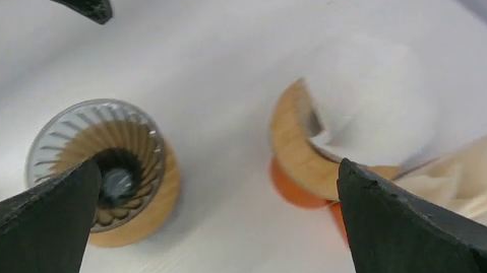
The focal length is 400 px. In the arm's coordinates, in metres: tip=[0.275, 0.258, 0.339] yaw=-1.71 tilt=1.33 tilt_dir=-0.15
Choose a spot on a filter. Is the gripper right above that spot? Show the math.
Filter: at (112, 133)
Where the gripper would land: (209, 265)
Gap right in the picture ~ -0.091 m
Gap up in the picture ~ 0.099 m
Picture right, in the arm's axes = (cos(yaw), sin(yaw)) = (cos(-1.71), sin(-1.71)) = (-0.139, -0.990)
Picture up, in the arm's axes = (-sin(yaw), cos(yaw)) = (0.990, -0.139)
Move = gap right * picture right + gap up * picture up = -0.091 * (-0.139, -0.990) + 0.099 * (0.990, -0.139) = (0.111, 0.076) m
New position = tip + move = (0.275, 0.258) + (0.111, 0.076) = (0.386, 0.334) m
Length of the move = sqrt(0.111**2 + 0.076**2) = 0.135 m
Lined up (within 0.02 m)? 0.135 >= 0.02, so no
